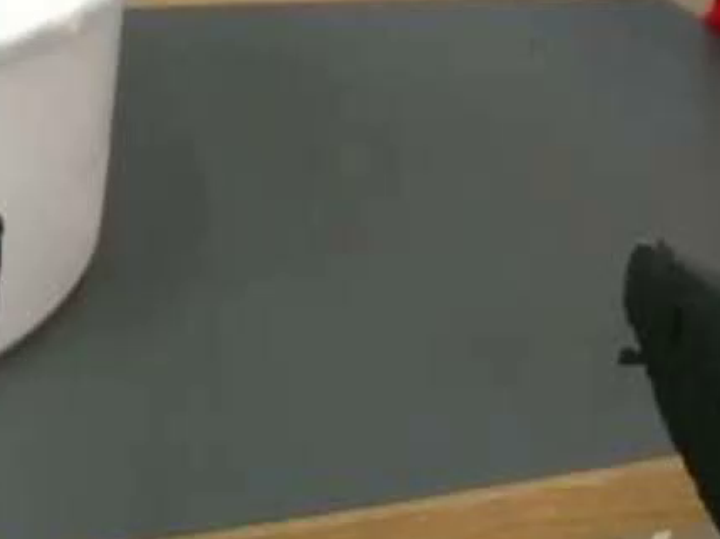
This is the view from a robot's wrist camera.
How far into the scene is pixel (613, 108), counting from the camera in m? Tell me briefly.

Close to 0.489 m.

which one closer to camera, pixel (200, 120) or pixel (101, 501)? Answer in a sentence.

Pixel (101, 501) is nearer.

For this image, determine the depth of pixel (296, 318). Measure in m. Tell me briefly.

Somewhere near 0.310 m.

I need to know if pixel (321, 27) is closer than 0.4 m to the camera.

No

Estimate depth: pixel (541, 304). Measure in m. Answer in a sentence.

That's 0.333 m.

